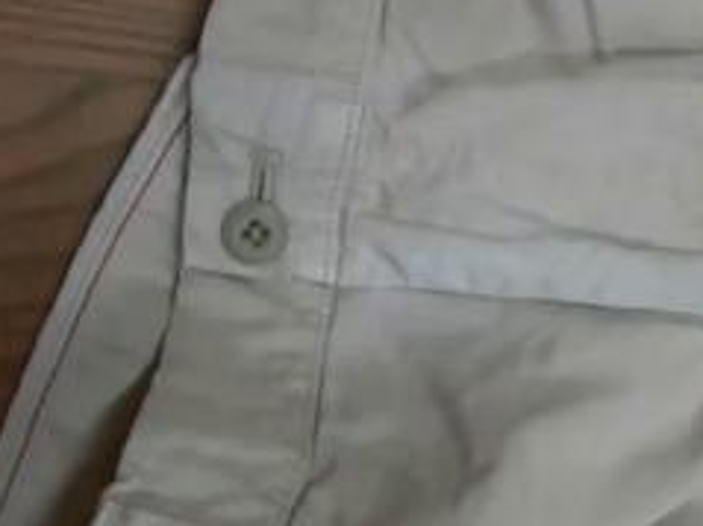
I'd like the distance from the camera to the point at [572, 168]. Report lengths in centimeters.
28.3 cm.
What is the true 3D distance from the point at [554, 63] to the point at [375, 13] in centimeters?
5.5 cm.
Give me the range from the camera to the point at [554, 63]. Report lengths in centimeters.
28.4 cm.
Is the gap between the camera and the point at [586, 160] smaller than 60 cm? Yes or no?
Yes.
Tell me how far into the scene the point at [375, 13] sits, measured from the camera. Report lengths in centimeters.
27.6 cm.
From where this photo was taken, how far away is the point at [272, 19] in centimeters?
27.1 cm.
